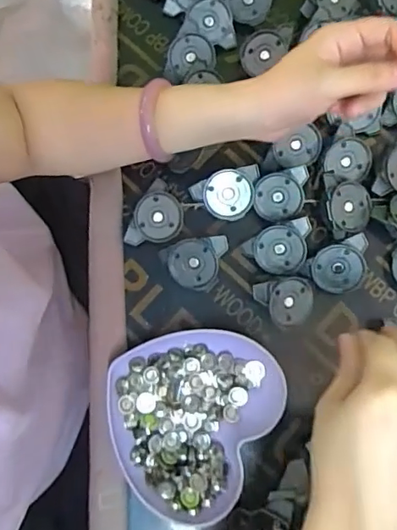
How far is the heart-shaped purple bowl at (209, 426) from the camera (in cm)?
43.1
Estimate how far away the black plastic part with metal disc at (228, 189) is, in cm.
47.3
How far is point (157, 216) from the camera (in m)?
0.459
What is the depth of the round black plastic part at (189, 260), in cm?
46.2
